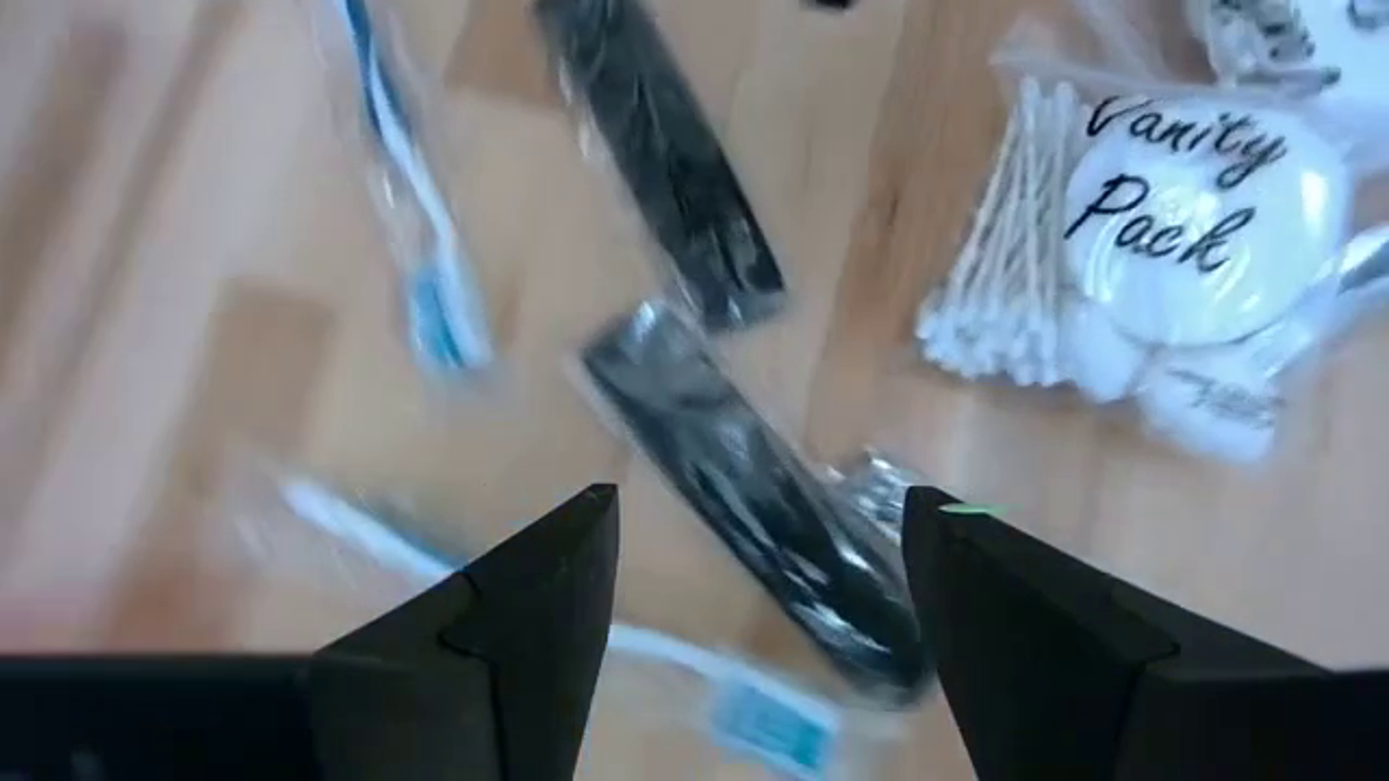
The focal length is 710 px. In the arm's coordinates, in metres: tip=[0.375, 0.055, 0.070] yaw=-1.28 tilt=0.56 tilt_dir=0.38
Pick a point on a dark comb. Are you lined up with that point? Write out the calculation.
Dark comb: pixel (749, 489)
Spot straight below the gripper: (751, 523)
Offset right in the image ~ 0.000 m
Offset up in the image ~ 0.009 m
Image right, in the arm's axes = (cos(yaw), sin(yaw)) = (cos(-1.28), sin(-1.28)) = (0.287, -0.958)
Image up, in the arm's axes = (-sin(yaw), cos(yaw)) = (0.958, 0.287)
Move = offset right * image right + offset up * image up = 0.000 * (0.287, -0.958) + 0.009 * (0.958, 0.287) = (0.009, 0.003) m
New position = tip + move = (0.375, 0.055) + (0.009, 0.003) = (0.384, 0.058) m
Distance to move = sqrt(0.009**2 + 0.003**2) = 0.009 m
Lined up (within 0.02 m)? 0.009 < 0.02, so yes
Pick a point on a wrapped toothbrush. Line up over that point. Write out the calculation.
Wrapped toothbrush: pixel (415, 209)
Spot straight below the gripper: (751, 523)
Offset right in the image ~ -0.100 m
Offset up in the image ~ 0.092 m
Image right, in the arm's axes = (cos(yaw), sin(yaw)) = (cos(-1.28), sin(-1.28)) = (0.287, -0.958)
Image up, in the arm's axes = (-sin(yaw), cos(yaw)) = (0.958, 0.287)
Move = offset right * image right + offset up * image up = -0.100 * (0.287, -0.958) + 0.092 * (0.958, 0.287) = (0.059, 0.122) m
New position = tip + move = (0.375, 0.055) + (0.059, 0.122) = (0.434, 0.177) m
Distance to move = sqrt(0.059**2 + 0.122**2) = 0.136 m
Lined up before moving (within 0.02 m)? 0.136 >= 0.02, so no
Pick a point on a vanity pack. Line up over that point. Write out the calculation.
Vanity pack: pixel (1183, 228)
Spot straight below the gripper: (751, 523)
Offset right in the image ~ 0.102 m
Offset up in the image ~ 0.069 m
Image right, in the arm's axes = (cos(yaw), sin(yaw)) = (cos(-1.28), sin(-1.28)) = (0.287, -0.958)
Image up, in the arm's axes = (-sin(yaw), cos(yaw)) = (0.958, 0.287)
Move = offset right * image right + offset up * image up = 0.102 * (0.287, -0.958) + 0.069 * (0.958, 0.287) = (0.095, -0.078) m
New position = tip + move = (0.375, 0.055) + (0.095, -0.078) = (0.470, -0.023) m
Distance to move = sqrt(0.095**2 + (-0.078)**2) = 0.123 m
Lined up before moving (within 0.02 m)? 0.123 >= 0.02, so no
